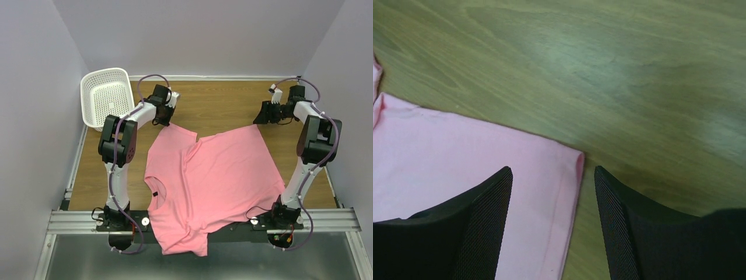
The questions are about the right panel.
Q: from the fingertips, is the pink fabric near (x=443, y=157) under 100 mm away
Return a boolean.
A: False
